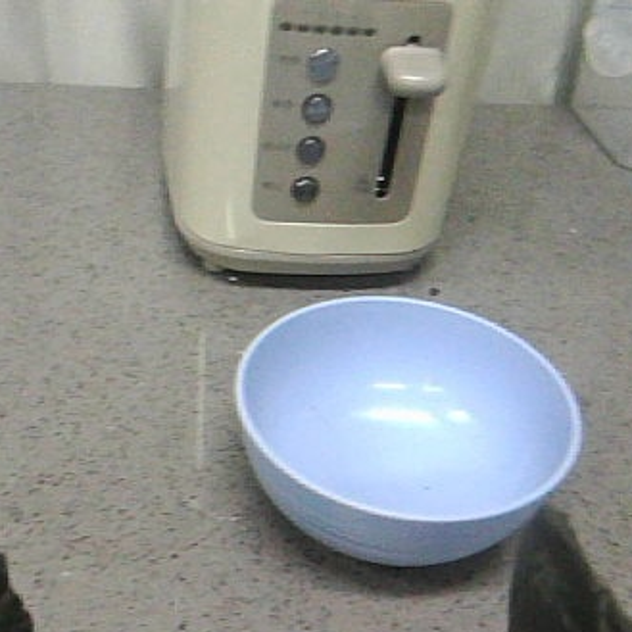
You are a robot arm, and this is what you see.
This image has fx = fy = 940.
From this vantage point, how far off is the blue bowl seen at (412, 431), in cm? 41.3 centimeters
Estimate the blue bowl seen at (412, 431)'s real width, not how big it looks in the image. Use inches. 5.0 inches
